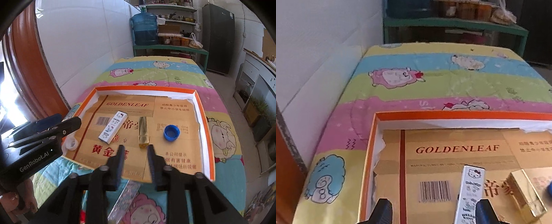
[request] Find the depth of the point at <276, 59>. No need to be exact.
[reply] The camera is 8 in from the point at <276, 59>.
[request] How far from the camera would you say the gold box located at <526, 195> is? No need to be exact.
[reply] Roughly 7 in.
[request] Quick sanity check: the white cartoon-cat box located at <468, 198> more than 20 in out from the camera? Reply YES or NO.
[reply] NO.
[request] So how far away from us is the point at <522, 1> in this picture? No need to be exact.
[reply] I'd say 67 in.
